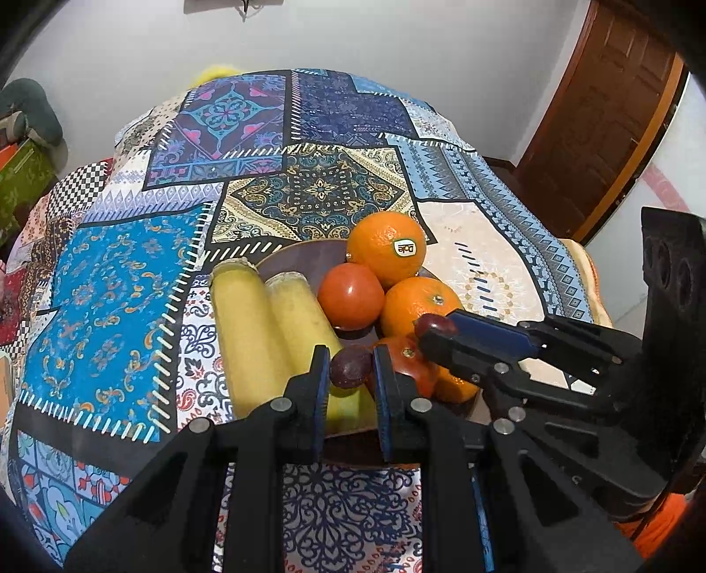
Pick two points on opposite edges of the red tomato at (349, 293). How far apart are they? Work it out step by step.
Real size ≈ 4.6 cm
Endpoints: (335, 266), (367, 326)
Apparent size = √((367 − 335)² + (326 − 266)²) = 68 px
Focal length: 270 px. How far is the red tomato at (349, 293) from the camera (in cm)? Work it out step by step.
Depth = focal length × real size ÷ apparent size = 270 × 4.6 ÷ 68 = 18.3 cm
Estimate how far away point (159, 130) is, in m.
0.276
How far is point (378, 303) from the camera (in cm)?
18.5
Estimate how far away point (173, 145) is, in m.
0.288
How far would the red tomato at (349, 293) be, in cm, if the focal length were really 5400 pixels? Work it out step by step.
Depth = focal length × real size ÷ apparent size = 5400 × 4.6 ÷ 68 = 365.3 cm
